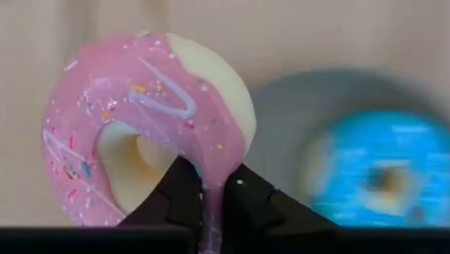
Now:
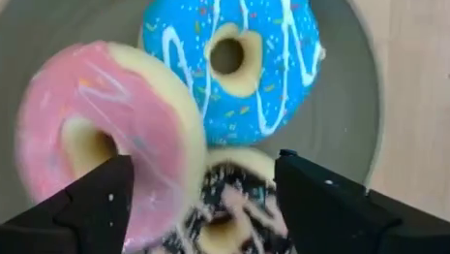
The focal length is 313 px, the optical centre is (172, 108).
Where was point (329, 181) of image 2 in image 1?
on the gripper
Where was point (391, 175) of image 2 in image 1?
out of view
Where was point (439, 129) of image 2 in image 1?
out of view
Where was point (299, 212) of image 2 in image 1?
on the gripper
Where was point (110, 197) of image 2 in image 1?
on the gripper
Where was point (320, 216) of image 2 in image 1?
on the gripper
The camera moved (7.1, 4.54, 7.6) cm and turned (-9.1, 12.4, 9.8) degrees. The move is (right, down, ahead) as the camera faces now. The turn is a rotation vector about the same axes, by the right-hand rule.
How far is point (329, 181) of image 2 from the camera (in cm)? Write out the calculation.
In image 1: it moves with the camera, so can't triangulate
Estimated depth ~ 7.9 cm
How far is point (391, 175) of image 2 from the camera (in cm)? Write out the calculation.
In image 1: out of view, so can't triangulate
Estimated depth ~ 19.9 cm
